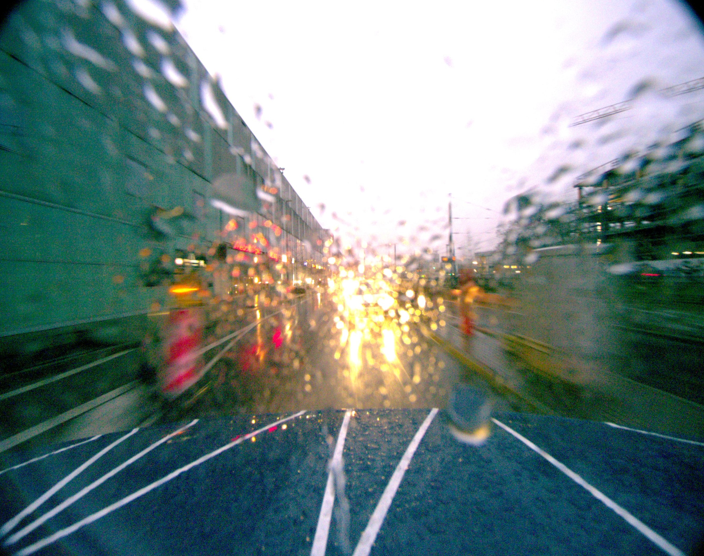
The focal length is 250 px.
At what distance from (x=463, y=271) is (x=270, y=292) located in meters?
47.0

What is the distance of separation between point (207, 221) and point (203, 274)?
156 inches

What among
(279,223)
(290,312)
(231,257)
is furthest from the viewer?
(279,223)

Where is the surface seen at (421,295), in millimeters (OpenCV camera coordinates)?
(2640, 658, 9741)

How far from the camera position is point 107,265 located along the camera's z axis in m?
11.3

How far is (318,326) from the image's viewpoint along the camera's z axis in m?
9.62

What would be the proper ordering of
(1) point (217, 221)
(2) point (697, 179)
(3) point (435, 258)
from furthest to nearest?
1. (2) point (697, 179)
2. (3) point (435, 258)
3. (1) point (217, 221)

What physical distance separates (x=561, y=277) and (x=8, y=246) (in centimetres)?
1441

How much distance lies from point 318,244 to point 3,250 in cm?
6383

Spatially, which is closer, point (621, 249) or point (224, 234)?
point (224, 234)

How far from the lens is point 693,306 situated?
12100 millimetres

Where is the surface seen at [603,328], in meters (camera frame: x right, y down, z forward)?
(7.90, 1.58, 8.04)

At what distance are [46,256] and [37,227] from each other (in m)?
1.02

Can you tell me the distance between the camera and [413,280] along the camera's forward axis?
38.3m

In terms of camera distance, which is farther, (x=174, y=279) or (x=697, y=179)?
(x=697, y=179)

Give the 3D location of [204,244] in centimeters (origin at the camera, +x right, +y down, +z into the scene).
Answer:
(-1065, -242, 1833)

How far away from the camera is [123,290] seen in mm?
12032

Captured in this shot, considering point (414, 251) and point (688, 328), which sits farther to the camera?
point (414, 251)

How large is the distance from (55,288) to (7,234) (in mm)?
2154

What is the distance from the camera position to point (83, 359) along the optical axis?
6.07 m

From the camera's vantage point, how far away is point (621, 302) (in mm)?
13801

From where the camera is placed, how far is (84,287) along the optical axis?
406 inches

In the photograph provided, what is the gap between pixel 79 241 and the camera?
10170mm
